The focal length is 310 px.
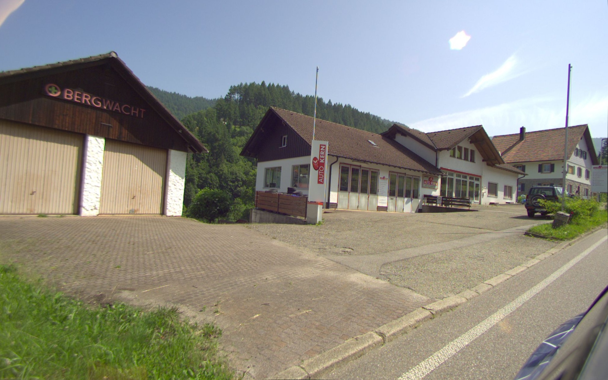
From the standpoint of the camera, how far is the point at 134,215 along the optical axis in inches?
504

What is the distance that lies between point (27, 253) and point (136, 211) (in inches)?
309

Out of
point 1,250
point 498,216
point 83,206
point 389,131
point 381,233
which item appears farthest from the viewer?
point 389,131

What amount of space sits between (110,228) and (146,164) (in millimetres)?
5139

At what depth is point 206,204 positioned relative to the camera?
27.7 m

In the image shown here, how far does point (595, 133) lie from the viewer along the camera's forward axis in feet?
160

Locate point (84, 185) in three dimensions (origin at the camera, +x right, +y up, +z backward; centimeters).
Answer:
(-781, 4, -1137)

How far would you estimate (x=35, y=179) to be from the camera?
10.4m

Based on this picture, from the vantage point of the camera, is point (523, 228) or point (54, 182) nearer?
point (54, 182)

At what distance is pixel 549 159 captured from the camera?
153 ft

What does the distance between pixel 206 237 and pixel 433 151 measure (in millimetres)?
25907

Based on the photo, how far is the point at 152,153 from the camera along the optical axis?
44.6ft

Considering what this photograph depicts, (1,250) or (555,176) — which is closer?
(1,250)

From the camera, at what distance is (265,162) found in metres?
28.2

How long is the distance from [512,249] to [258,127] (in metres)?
21.6

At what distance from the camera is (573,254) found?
7.51m

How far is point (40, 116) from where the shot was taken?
10245mm

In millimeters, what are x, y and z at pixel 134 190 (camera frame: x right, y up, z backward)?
(-6844, -174, -12980)

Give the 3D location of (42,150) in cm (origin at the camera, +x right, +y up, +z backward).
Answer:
(-862, 115, -1052)

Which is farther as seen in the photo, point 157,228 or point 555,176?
point 555,176

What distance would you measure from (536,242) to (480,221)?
20.7ft

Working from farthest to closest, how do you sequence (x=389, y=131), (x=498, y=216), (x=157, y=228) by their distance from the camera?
1. (x=389, y=131)
2. (x=498, y=216)
3. (x=157, y=228)

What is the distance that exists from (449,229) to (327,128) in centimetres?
1545
